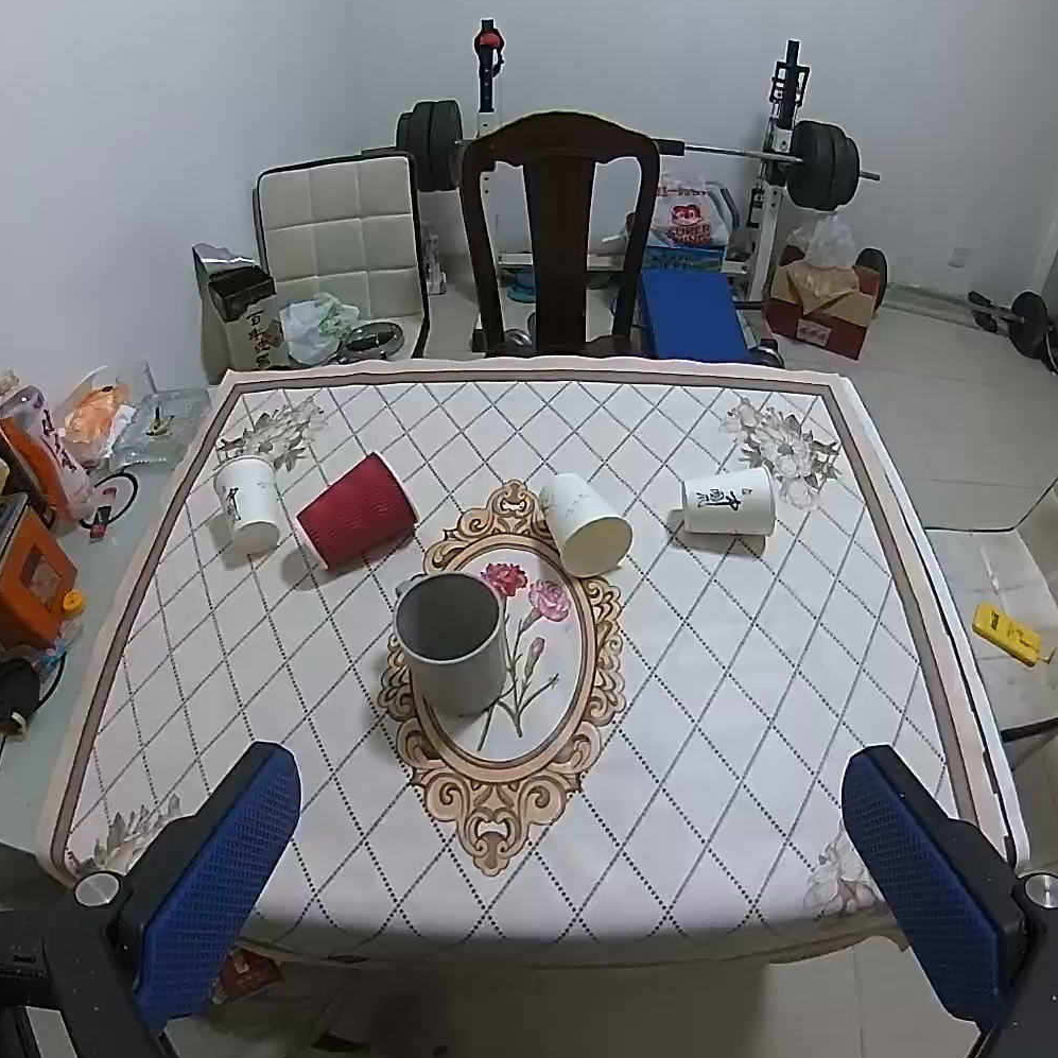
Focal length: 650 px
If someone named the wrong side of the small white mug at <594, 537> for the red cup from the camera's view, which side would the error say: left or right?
Right
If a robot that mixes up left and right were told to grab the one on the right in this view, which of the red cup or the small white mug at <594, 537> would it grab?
The red cup
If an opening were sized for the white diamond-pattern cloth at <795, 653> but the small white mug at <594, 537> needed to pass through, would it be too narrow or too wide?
Too wide
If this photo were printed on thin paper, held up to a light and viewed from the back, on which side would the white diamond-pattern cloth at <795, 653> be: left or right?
Left
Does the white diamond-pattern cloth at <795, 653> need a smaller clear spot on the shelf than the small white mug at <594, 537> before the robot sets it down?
No
